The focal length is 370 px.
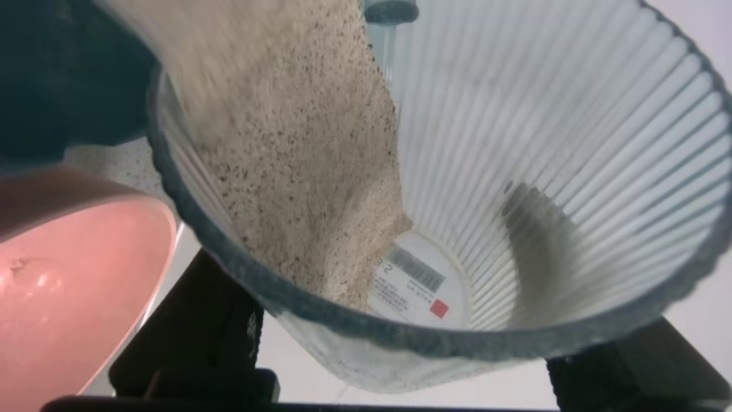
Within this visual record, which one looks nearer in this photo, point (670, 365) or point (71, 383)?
point (670, 365)

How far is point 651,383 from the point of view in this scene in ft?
0.216

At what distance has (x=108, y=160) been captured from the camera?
222 millimetres

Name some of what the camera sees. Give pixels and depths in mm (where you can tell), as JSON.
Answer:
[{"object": "cup", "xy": [480, 206]}, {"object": "pink bowl", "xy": [69, 285], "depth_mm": 179}]

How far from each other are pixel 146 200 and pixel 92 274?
0.074 m

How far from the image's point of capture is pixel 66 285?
0.179 m

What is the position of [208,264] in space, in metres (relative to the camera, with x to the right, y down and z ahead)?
(-0.036, 0.013, 0.087)

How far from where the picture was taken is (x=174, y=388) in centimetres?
6.1

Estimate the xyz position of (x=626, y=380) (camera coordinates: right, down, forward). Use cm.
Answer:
(4.9, 3.2, 6.8)

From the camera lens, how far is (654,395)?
0.064m

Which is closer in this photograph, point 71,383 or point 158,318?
point 158,318

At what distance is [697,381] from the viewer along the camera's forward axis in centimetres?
6.6

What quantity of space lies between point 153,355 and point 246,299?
0.068 ft

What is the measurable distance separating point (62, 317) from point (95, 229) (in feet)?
0.175

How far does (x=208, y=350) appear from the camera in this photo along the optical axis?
70 millimetres

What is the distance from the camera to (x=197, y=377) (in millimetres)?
62
